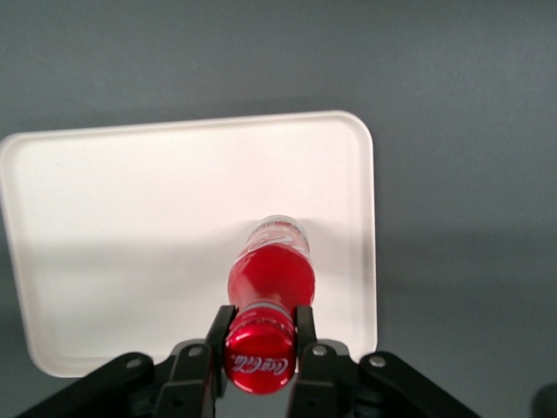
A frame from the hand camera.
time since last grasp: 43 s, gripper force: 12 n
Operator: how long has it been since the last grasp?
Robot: 43 seconds
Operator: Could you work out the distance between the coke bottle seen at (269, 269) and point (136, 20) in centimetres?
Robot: 29.1
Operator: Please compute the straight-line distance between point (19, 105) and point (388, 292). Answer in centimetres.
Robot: 42.6
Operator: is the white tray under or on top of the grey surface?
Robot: on
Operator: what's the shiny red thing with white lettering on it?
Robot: it's a coca-cola bottle.
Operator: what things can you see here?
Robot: a coke bottle, a white tray and black gripper fingers
